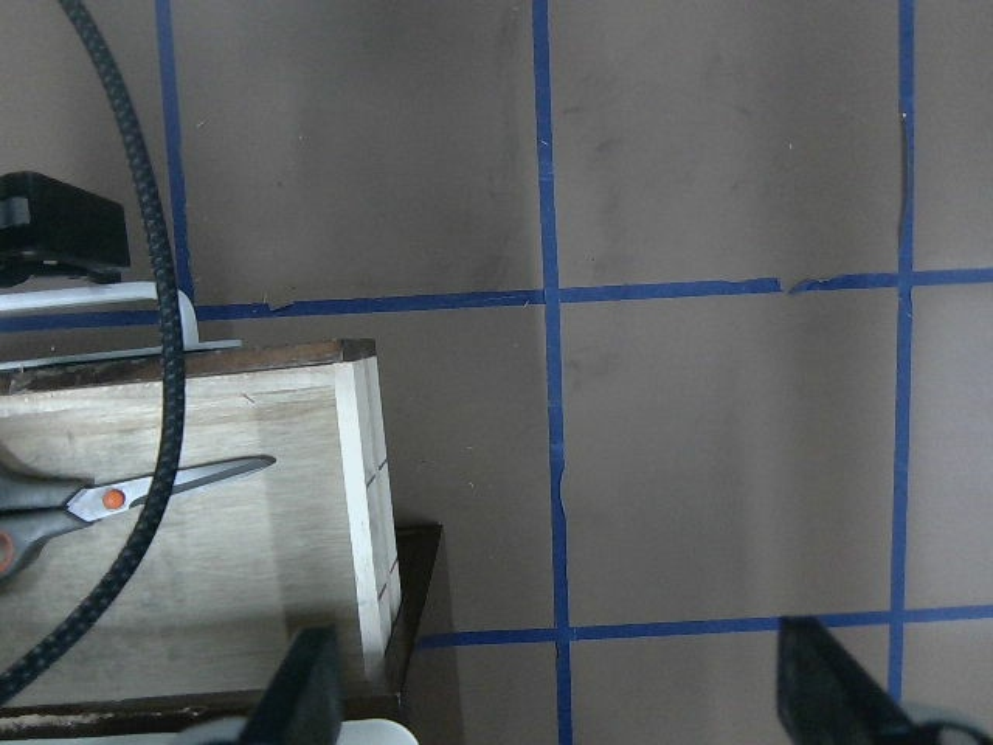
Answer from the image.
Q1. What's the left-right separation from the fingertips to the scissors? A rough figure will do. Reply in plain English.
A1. 247 mm to the left, approximately.

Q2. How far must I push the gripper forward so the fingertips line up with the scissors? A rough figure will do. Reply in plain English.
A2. 199 mm forward.

